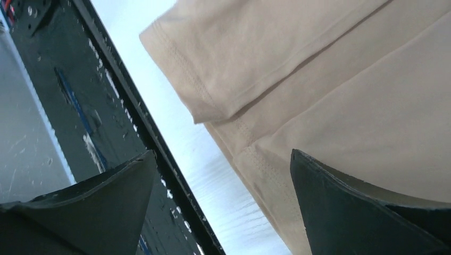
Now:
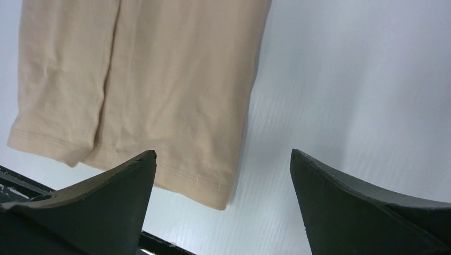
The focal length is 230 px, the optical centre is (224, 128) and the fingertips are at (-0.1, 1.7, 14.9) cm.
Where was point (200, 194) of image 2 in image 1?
out of view
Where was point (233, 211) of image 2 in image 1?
out of view
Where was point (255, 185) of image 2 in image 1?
out of view
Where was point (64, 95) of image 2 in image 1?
[239, 30]
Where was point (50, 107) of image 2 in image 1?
[214, 32]
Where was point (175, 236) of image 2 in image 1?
out of view
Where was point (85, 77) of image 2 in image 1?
[284, 31]
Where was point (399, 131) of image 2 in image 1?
out of view
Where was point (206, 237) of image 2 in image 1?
out of view
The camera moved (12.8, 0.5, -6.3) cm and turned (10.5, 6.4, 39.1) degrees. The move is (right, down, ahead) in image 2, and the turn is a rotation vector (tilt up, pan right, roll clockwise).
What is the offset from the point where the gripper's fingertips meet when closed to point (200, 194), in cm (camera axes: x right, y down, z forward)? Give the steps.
Match in image 1: out of view, so can't triangulate
Depth: about 21.3 cm
Right of the camera = (x - centre x) * depth / focal length = (200 - 224) * 21.3 / 230 = -2.2 cm
Down from the camera = (y - centre y) * depth / focal length = (194 - 128) * 21.3 / 230 = 6.1 cm
From the fingertips = (right, down, depth) - fingertips = (-2.2, 6.1, 21.3) - (-0.1, 1.7, 14.9) = (-2.1, 4.4, 6.4) cm
Between the fingers? no
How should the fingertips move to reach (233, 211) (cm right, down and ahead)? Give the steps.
Match in image 1: out of view, so can't triangulate
Depth: about 21.0 cm
Right of the camera = (x - centre x) * depth / focal length = (233 - 224) * 21.0 / 230 = 0.8 cm
Down from the camera = (y - centre y) * depth / focal length = (211 - 128) * 21.0 / 230 = 7.6 cm
From the fingertips = (right, down, depth) - fingertips = (0.8, 7.6, 21.0) - (-0.1, 1.7, 14.9) = (0.9, 5.9, 6.1) cm
Between the fingers? no
